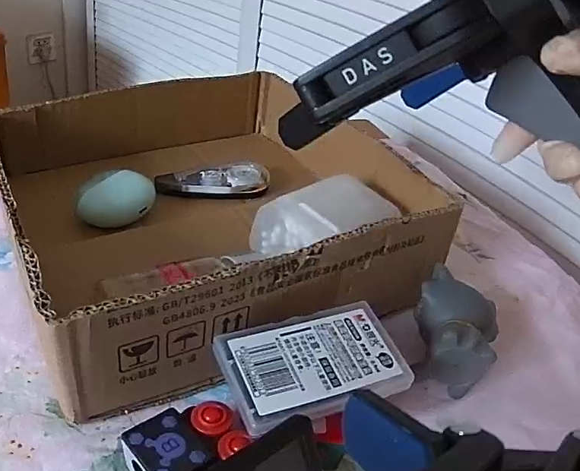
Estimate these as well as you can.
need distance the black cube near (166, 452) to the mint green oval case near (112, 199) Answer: 0.194 m
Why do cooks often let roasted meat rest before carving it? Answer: Resting helps the meat keep more of its juices when it is cut.
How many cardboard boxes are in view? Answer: Just one
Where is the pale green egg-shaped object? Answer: It is inside the cardboard box, next to a black and clear object.
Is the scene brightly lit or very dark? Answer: Brightly lit
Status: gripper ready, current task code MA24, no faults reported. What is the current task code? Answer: MA24
